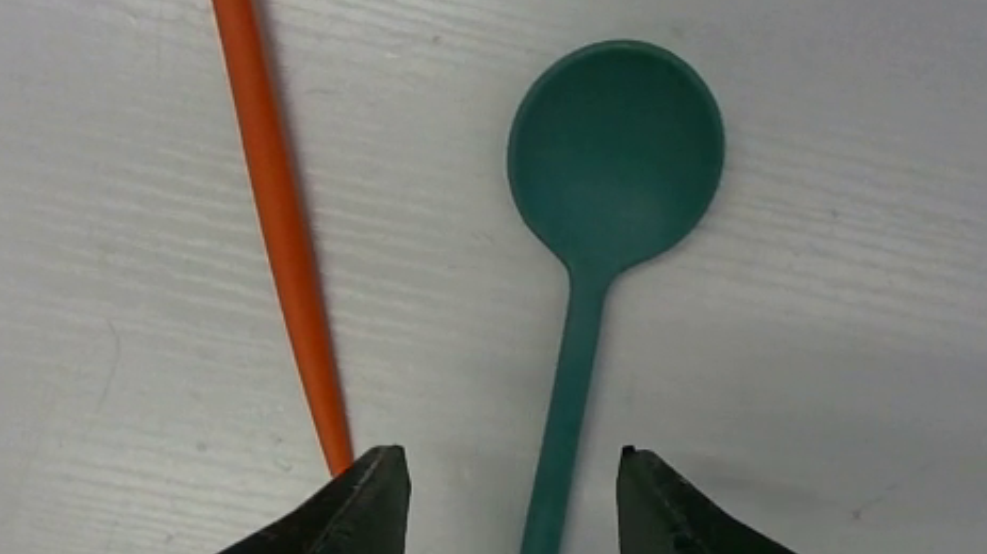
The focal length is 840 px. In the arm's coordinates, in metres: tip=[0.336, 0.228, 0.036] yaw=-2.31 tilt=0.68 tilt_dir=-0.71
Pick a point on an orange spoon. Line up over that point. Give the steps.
Orange spoon: pixel (276, 182)
Going straight down, the gripper lands at: (514, 418)
Error right in the picture ≈ -0.048 m
Error up in the picture ≈ 0.051 m
Picture right, in the arm's axes = (cos(yaw), sin(yaw)) = (cos(-2.31), sin(-2.31)) = (-0.674, -0.739)
Picture up, in the arm's axes = (-sin(yaw), cos(yaw)) = (0.739, -0.674)
Move = error right × picture right + error up × picture up = -0.048 × (-0.674, -0.739) + 0.051 × (0.739, -0.674) = (0.070, 0.001) m
New position = tip + move = (0.336, 0.228) + (0.070, 0.001) = (0.406, 0.229) m
Length of the move = √(0.070² + 0.001²) = 0.070 m
Already lined up (within 0.02 m)? 0.070 ≥ 0.02, so no
